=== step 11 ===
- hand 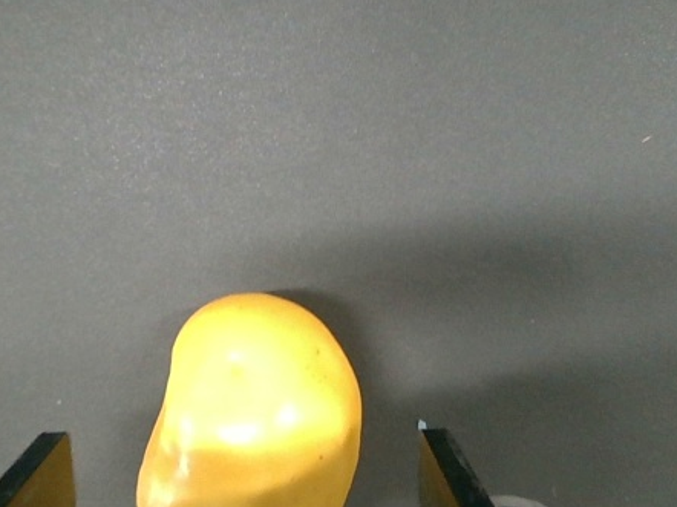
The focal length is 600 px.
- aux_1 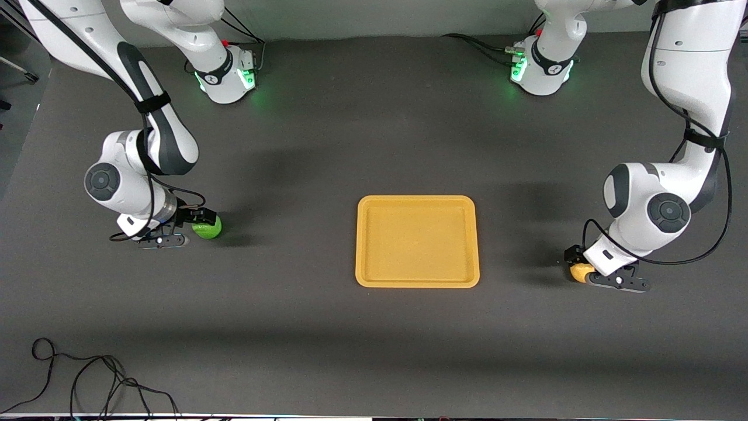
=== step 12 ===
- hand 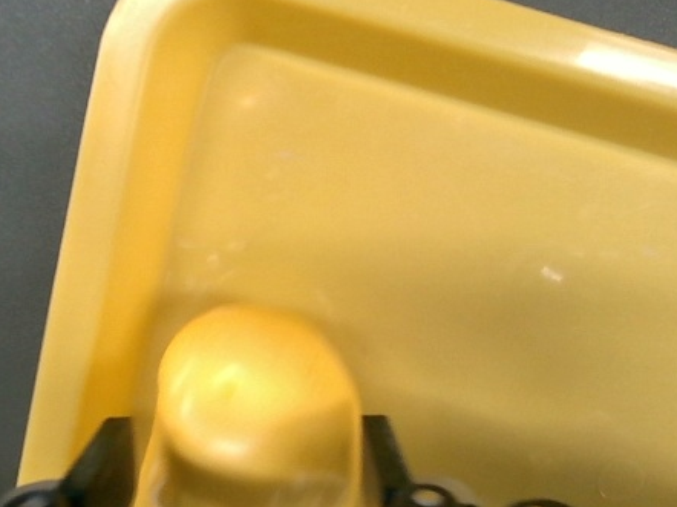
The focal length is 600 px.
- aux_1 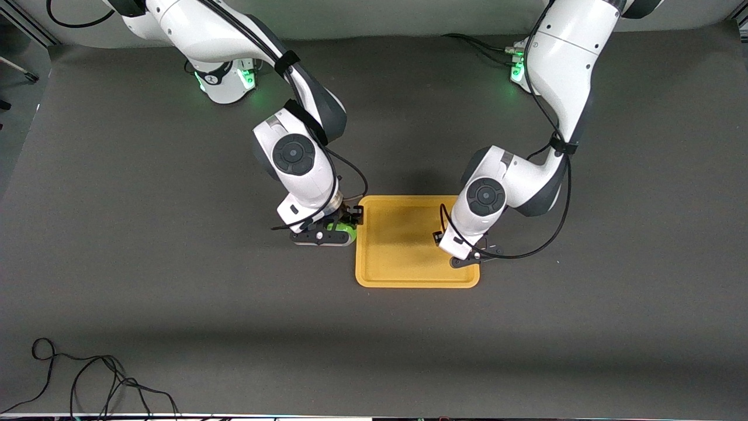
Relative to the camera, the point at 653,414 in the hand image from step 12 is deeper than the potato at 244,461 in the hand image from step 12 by 5.6 cm.
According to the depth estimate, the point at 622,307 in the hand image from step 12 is 19.3 cm from the camera.
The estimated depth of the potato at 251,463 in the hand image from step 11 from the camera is 14.8 cm.
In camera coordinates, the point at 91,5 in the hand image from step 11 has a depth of 18.4 cm.
